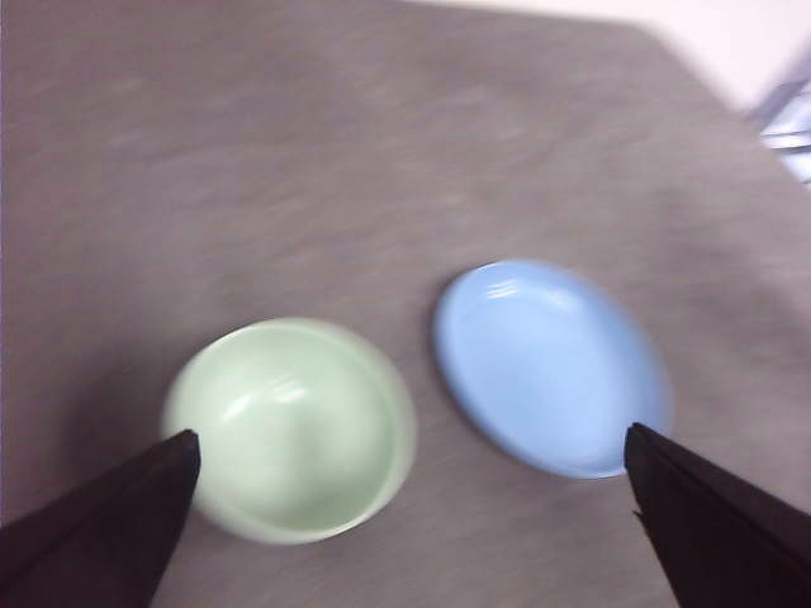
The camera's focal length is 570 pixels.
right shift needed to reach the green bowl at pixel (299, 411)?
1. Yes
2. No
2. No
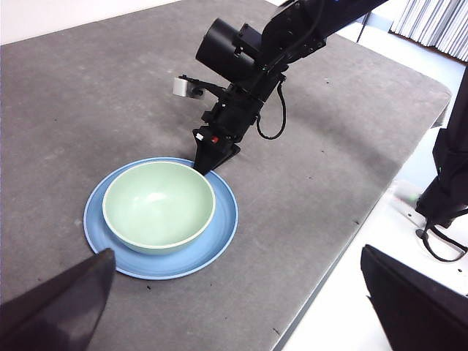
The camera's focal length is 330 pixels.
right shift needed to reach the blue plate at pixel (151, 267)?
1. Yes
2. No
2. No
